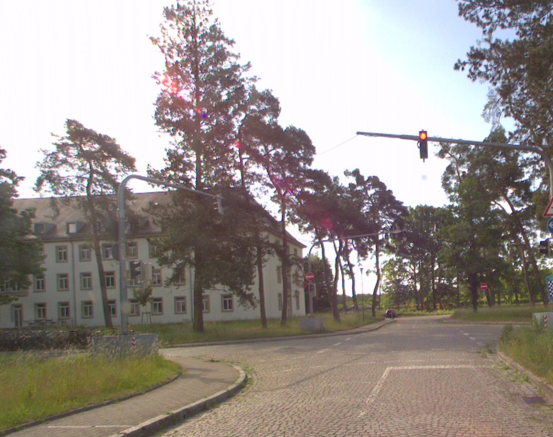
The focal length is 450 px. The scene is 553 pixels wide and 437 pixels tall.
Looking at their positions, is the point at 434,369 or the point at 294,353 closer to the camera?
the point at 434,369

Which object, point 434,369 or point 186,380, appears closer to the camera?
point 434,369

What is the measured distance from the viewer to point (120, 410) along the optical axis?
26.5ft

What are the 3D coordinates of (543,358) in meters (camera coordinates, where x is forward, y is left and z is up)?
(8.36, -5.67, -2.87)

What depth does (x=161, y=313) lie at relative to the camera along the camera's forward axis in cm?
6130

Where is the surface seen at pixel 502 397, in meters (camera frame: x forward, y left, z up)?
(6.38, -3.60, -2.81)

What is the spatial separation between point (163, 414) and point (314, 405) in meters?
2.26

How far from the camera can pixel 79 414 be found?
7.91 meters

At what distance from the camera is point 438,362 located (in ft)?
36.2

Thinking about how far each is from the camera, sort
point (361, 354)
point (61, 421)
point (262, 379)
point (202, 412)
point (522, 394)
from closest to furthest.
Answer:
1. point (522, 394)
2. point (61, 421)
3. point (202, 412)
4. point (262, 379)
5. point (361, 354)

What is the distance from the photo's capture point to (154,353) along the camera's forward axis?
45.1 ft

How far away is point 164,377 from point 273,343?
13402 millimetres

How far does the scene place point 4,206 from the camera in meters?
34.7

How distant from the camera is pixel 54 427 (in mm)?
7070

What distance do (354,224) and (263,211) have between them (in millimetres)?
9615

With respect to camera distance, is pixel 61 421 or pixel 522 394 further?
pixel 61 421

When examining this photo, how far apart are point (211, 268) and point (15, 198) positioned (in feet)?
48.4

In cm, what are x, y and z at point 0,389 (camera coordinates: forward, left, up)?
(1023, 508, -333)

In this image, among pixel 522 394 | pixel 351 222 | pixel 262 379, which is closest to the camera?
pixel 522 394

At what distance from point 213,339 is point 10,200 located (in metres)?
16.7

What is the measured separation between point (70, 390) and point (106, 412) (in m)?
1.37

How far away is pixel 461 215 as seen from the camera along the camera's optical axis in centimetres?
4390

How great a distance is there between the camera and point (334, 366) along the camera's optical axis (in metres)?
12.1
